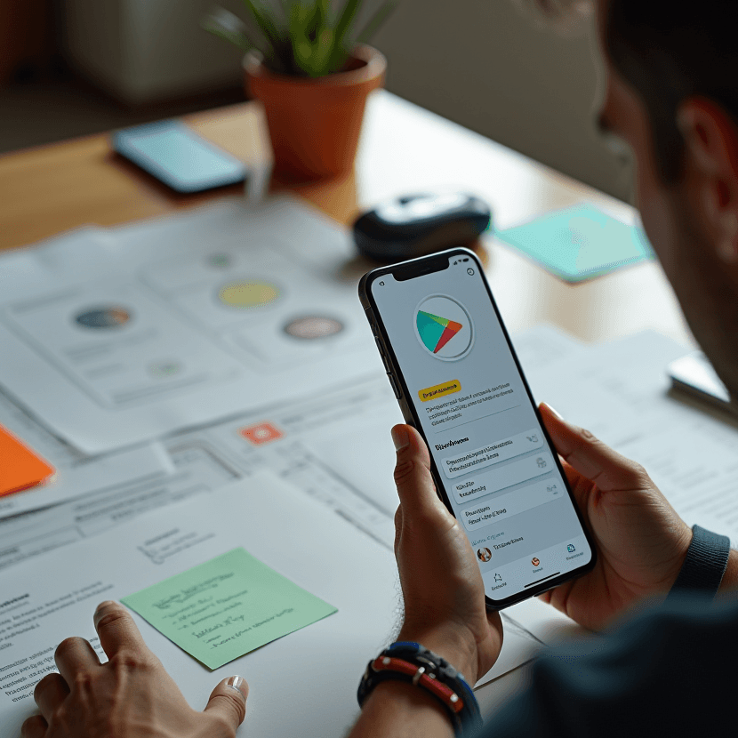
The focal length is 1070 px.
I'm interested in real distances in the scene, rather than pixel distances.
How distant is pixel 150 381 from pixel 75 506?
204 millimetres

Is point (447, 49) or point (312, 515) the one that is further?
point (447, 49)

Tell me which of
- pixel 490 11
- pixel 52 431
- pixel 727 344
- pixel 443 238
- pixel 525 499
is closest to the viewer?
pixel 727 344

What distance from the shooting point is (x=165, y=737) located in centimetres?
62

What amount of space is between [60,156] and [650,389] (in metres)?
0.90

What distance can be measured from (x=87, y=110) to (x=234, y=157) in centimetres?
222

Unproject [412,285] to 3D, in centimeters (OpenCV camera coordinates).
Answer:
(3, -6, 81)

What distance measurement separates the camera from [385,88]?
120 inches

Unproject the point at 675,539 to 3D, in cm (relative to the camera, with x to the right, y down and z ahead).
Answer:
(22, 12, 76)

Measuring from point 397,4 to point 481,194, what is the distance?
166 centimetres

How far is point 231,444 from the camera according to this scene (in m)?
0.95

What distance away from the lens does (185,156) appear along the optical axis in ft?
4.92

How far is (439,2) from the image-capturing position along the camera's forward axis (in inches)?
110

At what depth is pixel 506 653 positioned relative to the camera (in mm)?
735

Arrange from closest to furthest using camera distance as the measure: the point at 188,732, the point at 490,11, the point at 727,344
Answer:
1. the point at 727,344
2. the point at 188,732
3. the point at 490,11

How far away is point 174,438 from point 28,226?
505mm

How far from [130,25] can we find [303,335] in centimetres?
254

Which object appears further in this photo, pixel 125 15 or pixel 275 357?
pixel 125 15

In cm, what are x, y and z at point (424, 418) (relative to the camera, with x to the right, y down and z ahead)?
(4, 4, 77)

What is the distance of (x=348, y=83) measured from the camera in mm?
1367

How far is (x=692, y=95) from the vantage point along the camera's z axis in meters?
0.47

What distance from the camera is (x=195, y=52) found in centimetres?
351

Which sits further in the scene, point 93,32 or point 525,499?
point 93,32
